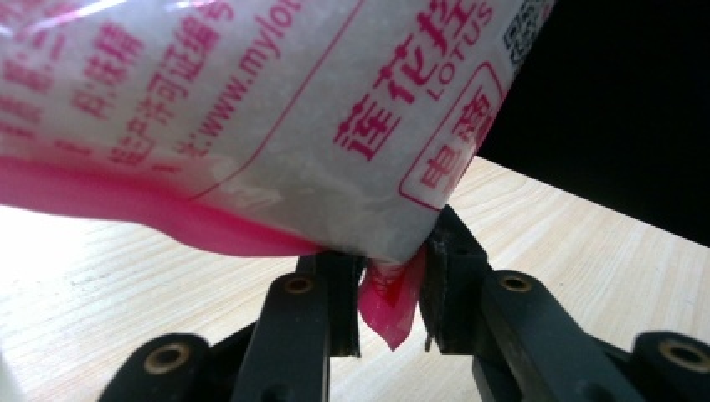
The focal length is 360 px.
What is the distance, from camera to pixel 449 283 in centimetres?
7.4

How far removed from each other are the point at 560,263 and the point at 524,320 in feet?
0.697

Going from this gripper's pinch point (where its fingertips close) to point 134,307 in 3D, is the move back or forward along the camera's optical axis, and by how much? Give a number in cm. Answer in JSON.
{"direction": "forward", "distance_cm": 5.9}

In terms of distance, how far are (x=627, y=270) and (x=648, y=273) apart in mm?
14

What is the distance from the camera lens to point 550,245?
260mm

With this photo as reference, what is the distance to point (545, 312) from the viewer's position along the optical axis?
0.204 ft

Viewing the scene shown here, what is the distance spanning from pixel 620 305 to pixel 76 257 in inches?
12.23

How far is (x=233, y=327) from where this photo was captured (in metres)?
0.169

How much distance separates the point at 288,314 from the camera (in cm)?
6.3

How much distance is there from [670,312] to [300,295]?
0.248 m

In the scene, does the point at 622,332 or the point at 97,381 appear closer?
the point at 97,381

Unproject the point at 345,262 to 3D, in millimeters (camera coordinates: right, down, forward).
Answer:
(-2, 13, 76)

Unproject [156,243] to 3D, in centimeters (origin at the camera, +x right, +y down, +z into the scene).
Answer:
(-11.7, 2.5, 21.4)

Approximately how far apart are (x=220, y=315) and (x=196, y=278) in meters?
0.030

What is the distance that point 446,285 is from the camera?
7.4 centimetres

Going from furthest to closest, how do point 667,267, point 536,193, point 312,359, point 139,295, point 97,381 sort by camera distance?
point 536,193 → point 667,267 → point 139,295 → point 97,381 → point 312,359

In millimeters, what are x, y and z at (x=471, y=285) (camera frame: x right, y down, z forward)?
(24, 17, 75)

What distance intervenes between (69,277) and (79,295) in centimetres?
1.6

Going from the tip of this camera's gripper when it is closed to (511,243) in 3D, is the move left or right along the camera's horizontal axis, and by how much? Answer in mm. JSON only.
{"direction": "right", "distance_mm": 101}

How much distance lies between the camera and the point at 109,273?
0.189 meters

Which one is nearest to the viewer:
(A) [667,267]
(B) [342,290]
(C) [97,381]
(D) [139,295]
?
(B) [342,290]

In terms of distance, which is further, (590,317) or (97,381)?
(590,317)

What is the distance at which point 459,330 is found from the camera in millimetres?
78

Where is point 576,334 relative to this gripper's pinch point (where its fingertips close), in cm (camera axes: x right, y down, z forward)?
(2.5, 1.3, -5.7)

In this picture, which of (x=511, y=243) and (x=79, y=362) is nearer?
(x=79, y=362)

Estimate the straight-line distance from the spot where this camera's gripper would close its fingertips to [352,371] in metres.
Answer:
0.080

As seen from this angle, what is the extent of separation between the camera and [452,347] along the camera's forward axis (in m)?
0.080
